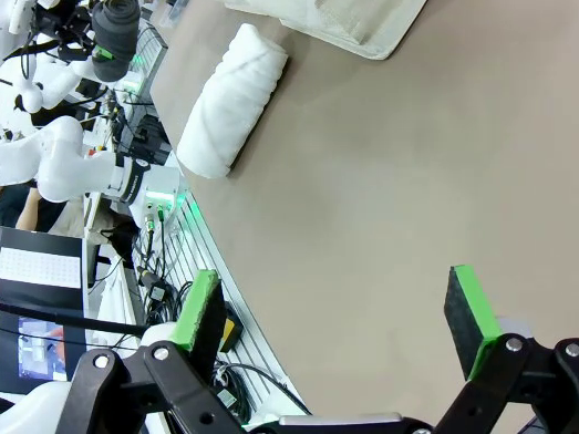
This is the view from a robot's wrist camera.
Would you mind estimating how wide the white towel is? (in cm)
Width-wise, the white towel comes in at 9.0 cm.

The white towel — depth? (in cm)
From the lens, the white towel is about 51.4 cm away.

